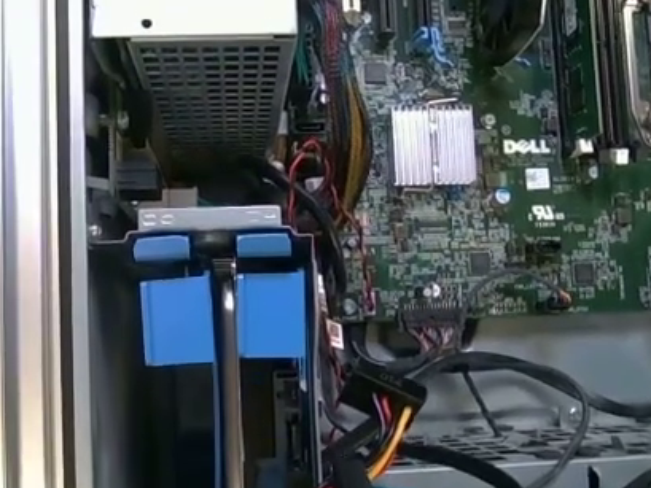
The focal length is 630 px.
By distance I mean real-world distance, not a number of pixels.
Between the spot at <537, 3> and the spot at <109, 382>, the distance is 25 cm.
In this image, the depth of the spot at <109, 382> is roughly 21 cm.
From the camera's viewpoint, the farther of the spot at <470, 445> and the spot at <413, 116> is the spot at <413, 116>.
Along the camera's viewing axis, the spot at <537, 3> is 30 cm out.
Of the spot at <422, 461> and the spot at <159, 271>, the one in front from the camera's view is the spot at <159, 271>.
